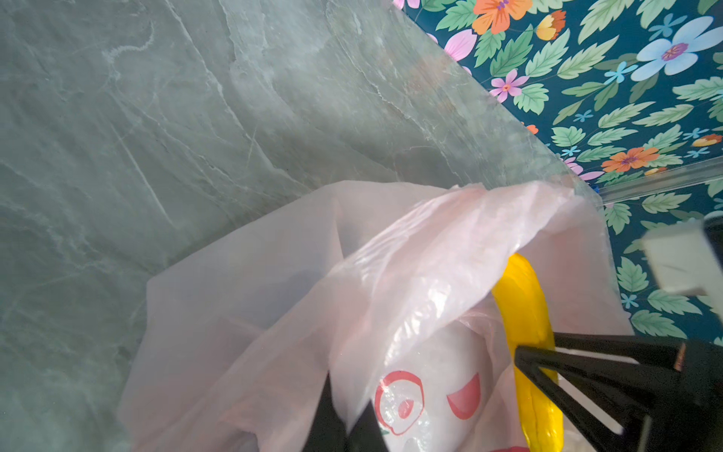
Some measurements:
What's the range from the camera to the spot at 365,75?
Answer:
~10.8 in
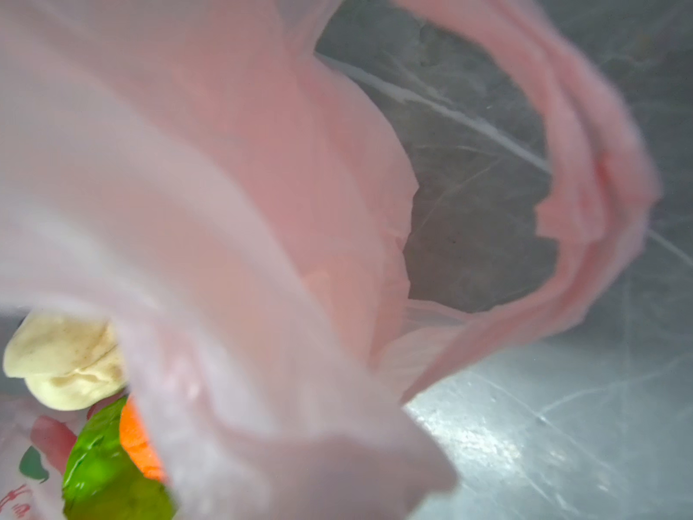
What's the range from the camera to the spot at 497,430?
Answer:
~5.1 in
